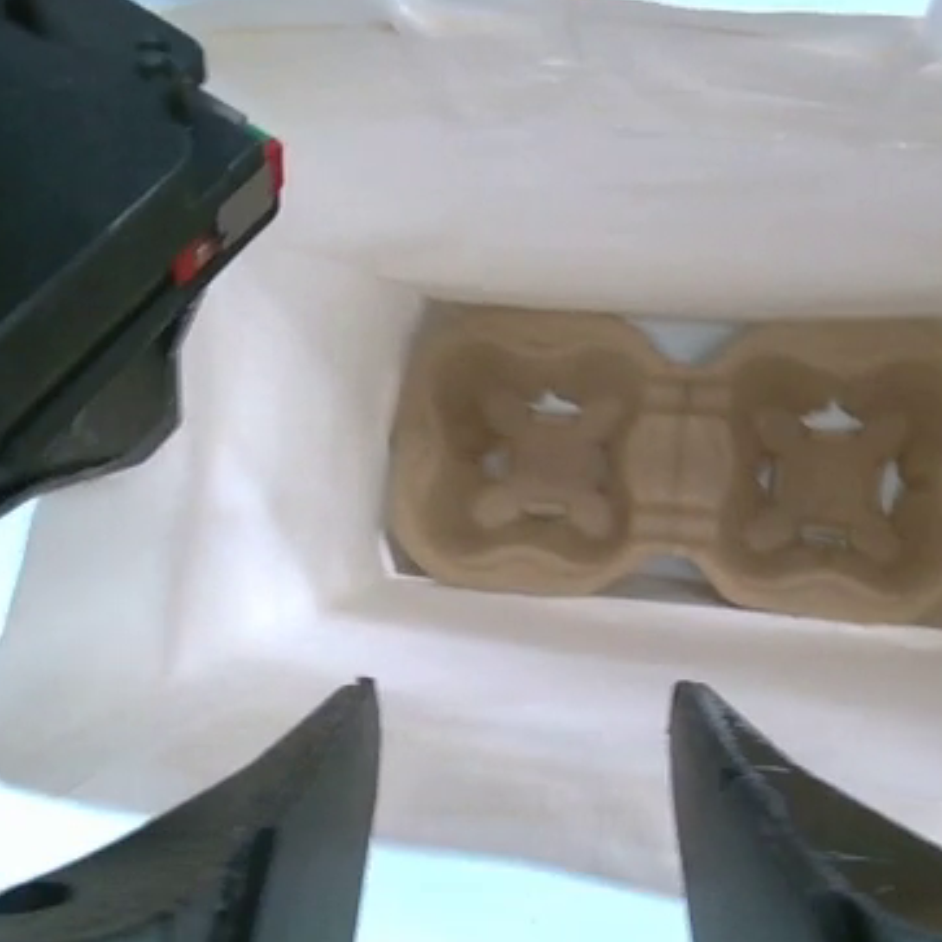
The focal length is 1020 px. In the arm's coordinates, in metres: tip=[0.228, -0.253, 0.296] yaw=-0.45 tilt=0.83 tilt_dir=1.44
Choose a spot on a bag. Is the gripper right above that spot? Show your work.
Bag: pixel (175, 569)
Where the gripper would land: (739, 575)
Error right in the picture ≈ -0.117 m
Error up in the picture ≈ 0.012 m
Picture right, in the arm's axes = (cos(yaw), sin(yaw)) = (cos(-0.45), sin(-0.45)) = (0.900, -0.435)
Picture up, in the arm's axes = (-sin(yaw), cos(yaw)) = (0.435, 0.900)
Move = error right × picture right + error up × picture up = -0.117 × (0.900, -0.435) + 0.012 × (0.435, 0.900) = (-0.100, 0.062) m
Goal = tip + move = (0.228, -0.253) + (-0.100, 0.062) = (0.128, -0.191) m
Length of the move = √((-0.100)² + 0.062²) = 0.118 m
Lined up (within 0.02 m)? 0.118 ≥ 0.02, so no
